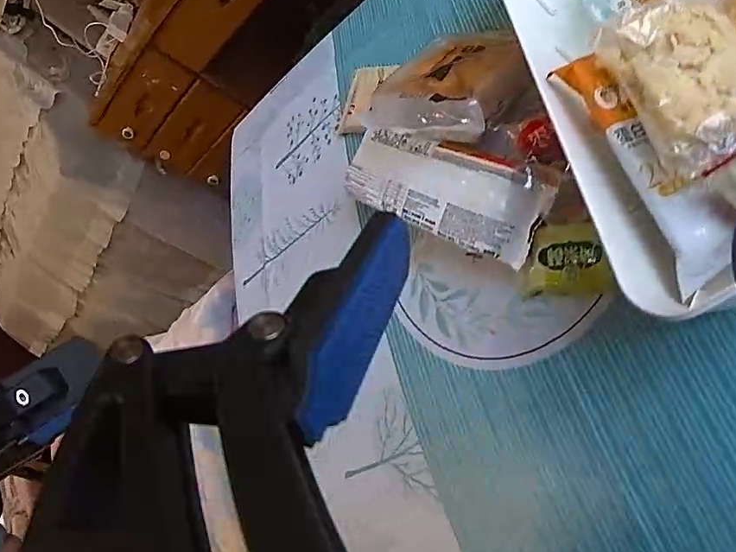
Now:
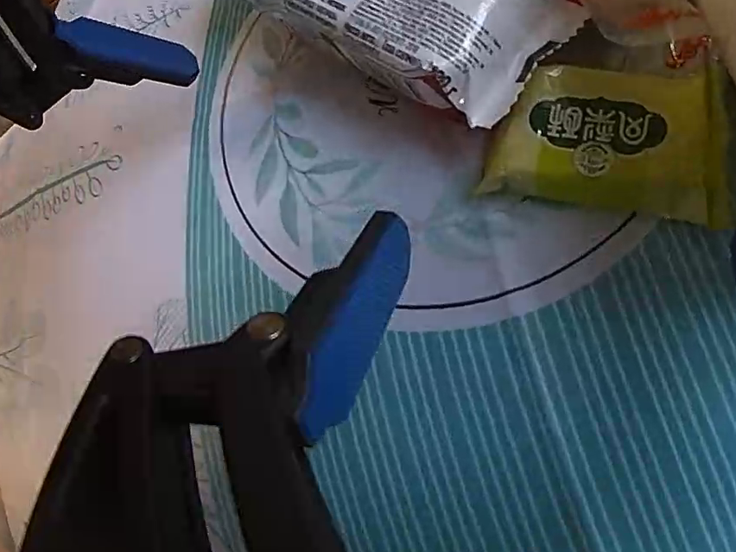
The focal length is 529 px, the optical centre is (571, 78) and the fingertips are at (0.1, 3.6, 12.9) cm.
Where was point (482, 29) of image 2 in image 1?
[502, 223]
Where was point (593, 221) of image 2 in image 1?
[583, 300]
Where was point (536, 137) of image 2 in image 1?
[543, 268]
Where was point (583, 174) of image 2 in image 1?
[569, 281]
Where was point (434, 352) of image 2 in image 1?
[523, 378]
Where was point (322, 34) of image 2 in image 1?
[428, 233]
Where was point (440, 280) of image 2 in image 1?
[518, 341]
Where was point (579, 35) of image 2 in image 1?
[554, 204]
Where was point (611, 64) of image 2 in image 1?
[573, 217]
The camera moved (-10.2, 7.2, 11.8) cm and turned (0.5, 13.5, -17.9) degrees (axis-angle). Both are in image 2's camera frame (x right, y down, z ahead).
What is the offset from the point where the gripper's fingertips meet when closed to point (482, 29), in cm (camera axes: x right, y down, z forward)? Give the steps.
In image 1: (502, 223)
Lens distortion: small
Corrected for the turn = (502, 223) rotated by (-0.5, -13.5, 17.9) degrees = (324, 188)
Parallax in y = 188 - 29 = 159 px
Pixels from centre = 188 - 78 = 110 px
Depth = (focal length * move down - pixels from centre * move ahead) / parallax = (529 * 7.2 - 110 * 11.8) / 159 = (3808.8 - 1298) / 159 = 2510.8 / 159 = 15.8 cm
Right of the camera = (x - centre x) * depth / focal length = (482 - 571) * 15.8 / 529 = -2.7 cm
Down from the camera = (y - centre y) * depth / focal length = (29 - 78) * 15.8 / 529 = -1.5 cm
Offset = (right, down, depth) - fingertips = (-2.7, -1.5, 15.8) - (0.1, 3.6, 12.9) = (-2.8, -5.1, 2.9) cm
Between the fingers? no
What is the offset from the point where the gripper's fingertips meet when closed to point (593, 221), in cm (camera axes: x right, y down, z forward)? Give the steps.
In image 1: (583, 300)
Lens distortion: small
Corrected for the turn = (583, 300) rotated by (-0.5, -13.5, 17.9) degrees = (385, 287)
Parallax in x = 385 - 593 = -208 px
Pixels from centre = 385 - 571 = -186 px
Depth = (focal length * move right - pixels from centre * move ahead) / parallax = (529 * (-10.2) - (-186) * 11.8) / (-208) = (-5395.8 - (-2194.8)) / (-208) = -3201 / (-208) = 15.4 cm
Right of the camera = (x - centre x) * depth / focal length = (593 - 571) * 15.4 / 529 = 0.6 cm
Down from the camera = (y - centre y) * depth / focal length = (221 - 78) * 15.4 / 529 = 4.2 cm
Offset = (right, down, depth) - fingertips = (0.6, 4.2, 15.4) - (0.1, 3.6, 12.9) = (0.5, 0.6, 2.5) cm
Between the fingers? no
